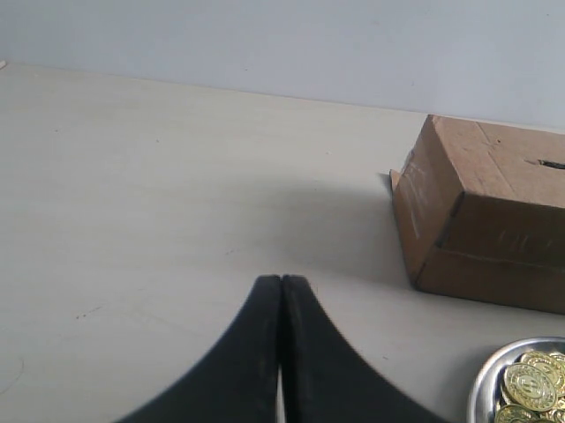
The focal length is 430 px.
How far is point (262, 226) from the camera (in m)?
0.412
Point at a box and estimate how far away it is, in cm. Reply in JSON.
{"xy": [494, 221], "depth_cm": 31.9}
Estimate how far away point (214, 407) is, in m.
0.061
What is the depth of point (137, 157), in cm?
48.4
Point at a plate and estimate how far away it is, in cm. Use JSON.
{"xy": [485, 382], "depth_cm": 29.3}
